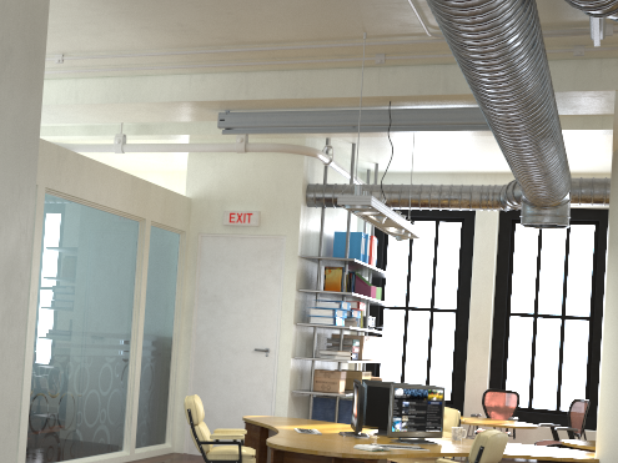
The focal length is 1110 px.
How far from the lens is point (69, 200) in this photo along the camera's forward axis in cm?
1179

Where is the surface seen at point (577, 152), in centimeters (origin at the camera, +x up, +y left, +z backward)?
(103, -349, -1608)

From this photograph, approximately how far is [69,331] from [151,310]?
7.94 feet

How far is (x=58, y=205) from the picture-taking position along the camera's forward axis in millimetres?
11567

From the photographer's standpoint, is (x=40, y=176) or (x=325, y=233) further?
(x=325, y=233)

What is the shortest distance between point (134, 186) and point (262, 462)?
3.64 meters

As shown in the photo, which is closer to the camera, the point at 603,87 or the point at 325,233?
the point at 603,87

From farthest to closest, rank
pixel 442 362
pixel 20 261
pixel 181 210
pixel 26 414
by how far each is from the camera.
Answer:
1. pixel 442 362
2. pixel 181 210
3. pixel 26 414
4. pixel 20 261

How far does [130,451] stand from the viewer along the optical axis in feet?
44.3

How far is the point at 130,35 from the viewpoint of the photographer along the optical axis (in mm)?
10585

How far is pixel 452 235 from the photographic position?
2445 centimetres

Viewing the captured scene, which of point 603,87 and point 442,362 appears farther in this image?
point 442,362

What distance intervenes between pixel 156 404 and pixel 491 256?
6.16 m

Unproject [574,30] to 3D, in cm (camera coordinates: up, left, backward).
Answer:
(167, -215, -1008)

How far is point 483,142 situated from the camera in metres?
15.6

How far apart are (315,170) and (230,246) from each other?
1.60m

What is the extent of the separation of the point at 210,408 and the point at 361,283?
3.15m

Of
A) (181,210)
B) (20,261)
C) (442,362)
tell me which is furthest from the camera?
(442,362)

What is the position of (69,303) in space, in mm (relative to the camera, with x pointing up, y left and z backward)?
(-785, 2592, -11899)

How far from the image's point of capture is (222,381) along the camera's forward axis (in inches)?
591

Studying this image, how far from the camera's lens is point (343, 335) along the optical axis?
54.2 feet

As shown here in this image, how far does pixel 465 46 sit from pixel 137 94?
627 centimetres

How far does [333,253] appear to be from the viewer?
1638cm
